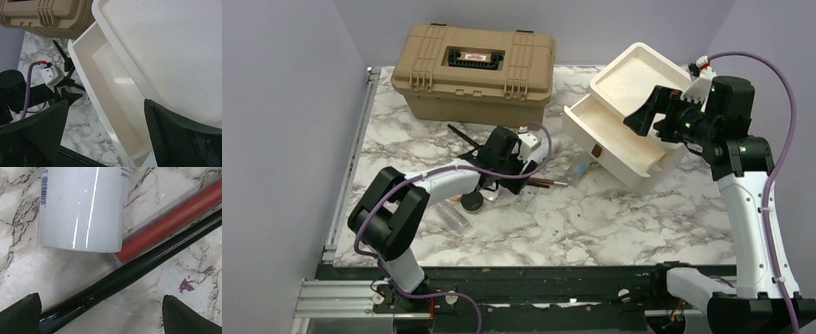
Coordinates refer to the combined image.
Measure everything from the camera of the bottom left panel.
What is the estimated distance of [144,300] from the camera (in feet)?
0.571

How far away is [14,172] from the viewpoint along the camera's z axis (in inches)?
6.53

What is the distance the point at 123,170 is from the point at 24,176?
0.064m

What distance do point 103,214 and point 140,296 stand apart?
0.065 m

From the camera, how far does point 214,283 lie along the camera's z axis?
173 mm

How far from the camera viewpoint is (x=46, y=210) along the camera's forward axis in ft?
0.430

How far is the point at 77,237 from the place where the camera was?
13.0 centimetres

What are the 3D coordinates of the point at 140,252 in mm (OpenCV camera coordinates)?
(17, 1, 166)

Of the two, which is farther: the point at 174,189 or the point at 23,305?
the point at 174,189

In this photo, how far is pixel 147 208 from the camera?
168 mm

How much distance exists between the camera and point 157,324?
0.576 feet

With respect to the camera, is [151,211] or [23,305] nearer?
[23,305]

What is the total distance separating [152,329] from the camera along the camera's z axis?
0.577 feet

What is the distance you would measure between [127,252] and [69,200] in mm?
53

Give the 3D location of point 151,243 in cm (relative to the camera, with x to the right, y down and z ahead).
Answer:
(2.3, -0.4, 16.4)

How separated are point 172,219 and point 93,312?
0.075 meters
